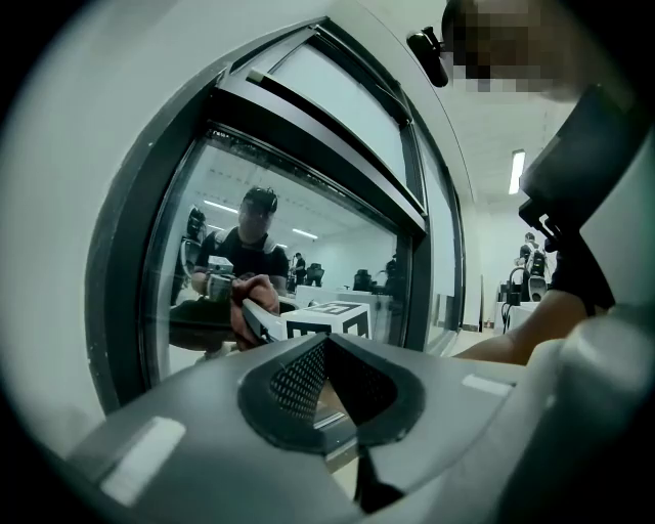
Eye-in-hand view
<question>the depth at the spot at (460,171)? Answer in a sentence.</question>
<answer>From the lens, the spot at (460,171) is about 78 inches away.</answer>
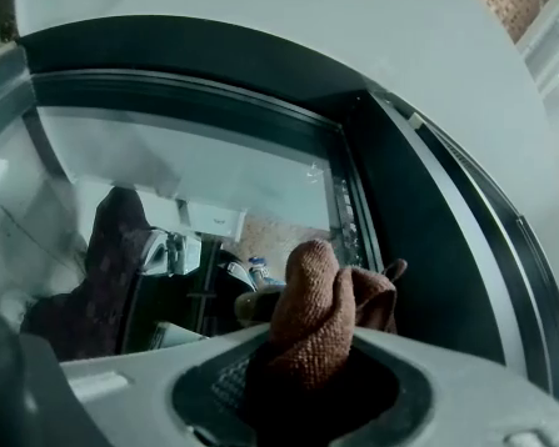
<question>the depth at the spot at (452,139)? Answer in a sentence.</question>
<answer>From the lens, the spot at (452,139) is about 13 inches away.</answer>
